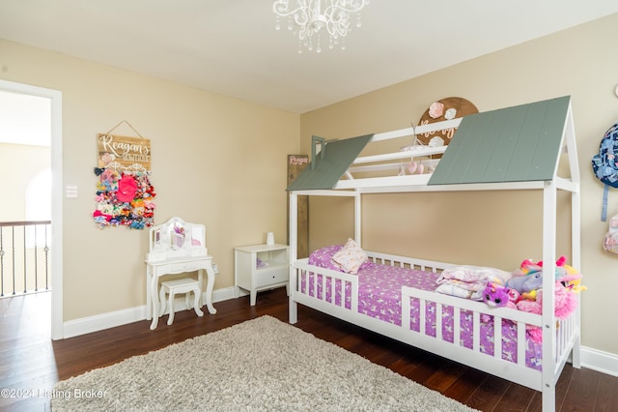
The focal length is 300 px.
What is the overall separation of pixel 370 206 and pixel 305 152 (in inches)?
57.7

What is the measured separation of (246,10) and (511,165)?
196cm

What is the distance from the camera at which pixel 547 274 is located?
1594 mm

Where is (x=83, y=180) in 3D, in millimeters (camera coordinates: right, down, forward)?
(-2115, -240, 2836)

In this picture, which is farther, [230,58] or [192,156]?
[192,156]

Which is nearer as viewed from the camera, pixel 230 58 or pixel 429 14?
pixel 429 14

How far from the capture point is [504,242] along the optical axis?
2.55 meters

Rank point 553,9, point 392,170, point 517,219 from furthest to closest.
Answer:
point 392,170
point 517,219
point 553,9

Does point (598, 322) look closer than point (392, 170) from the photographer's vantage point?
Yes

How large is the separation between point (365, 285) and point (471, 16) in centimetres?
214

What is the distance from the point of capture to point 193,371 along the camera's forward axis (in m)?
2.13

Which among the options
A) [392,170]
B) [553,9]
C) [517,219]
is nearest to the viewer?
[553,9]

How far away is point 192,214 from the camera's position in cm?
351

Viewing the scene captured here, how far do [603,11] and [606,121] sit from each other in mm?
747

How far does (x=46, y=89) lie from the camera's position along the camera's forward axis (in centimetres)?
263

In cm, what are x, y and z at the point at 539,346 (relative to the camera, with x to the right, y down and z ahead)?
(124, 76, 163)

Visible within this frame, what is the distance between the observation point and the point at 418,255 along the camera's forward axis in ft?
10.3

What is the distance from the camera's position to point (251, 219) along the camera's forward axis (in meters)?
4.06

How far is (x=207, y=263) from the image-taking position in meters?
3.26

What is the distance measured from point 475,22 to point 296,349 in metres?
2.83

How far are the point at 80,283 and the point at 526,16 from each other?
427 centimetres

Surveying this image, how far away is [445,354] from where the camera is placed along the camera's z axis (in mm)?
1983

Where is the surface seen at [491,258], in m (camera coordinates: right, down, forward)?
(1.58, 0.46, 2.62)
